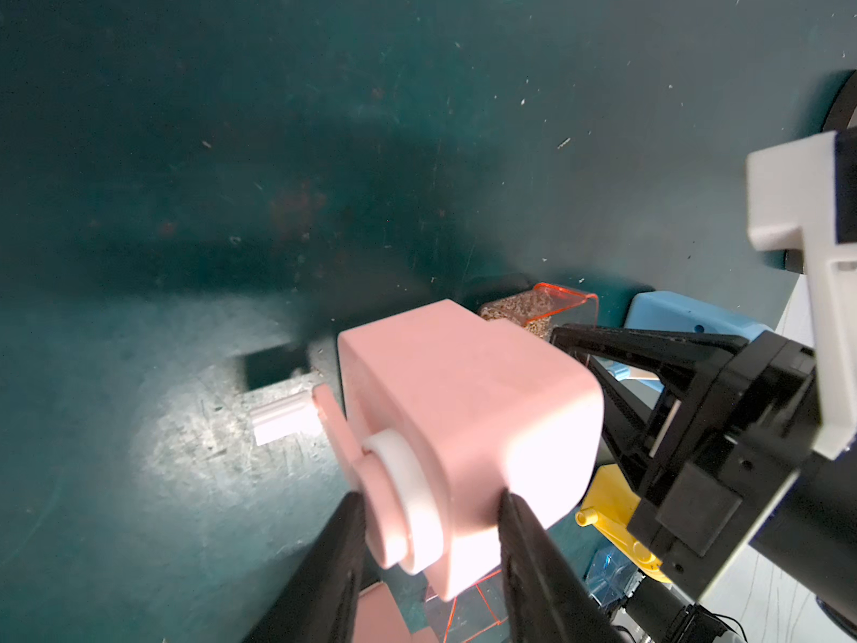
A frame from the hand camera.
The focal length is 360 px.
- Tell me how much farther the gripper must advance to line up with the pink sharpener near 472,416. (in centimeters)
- 0.5 centimeters
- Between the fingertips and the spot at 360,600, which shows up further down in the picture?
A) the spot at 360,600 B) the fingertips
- A
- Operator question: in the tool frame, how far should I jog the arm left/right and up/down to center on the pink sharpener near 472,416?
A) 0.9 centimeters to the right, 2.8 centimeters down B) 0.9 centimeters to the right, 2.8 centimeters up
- B
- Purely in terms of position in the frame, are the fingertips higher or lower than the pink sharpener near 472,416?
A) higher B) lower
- B
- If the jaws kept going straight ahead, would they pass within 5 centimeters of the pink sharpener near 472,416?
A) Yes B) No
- A
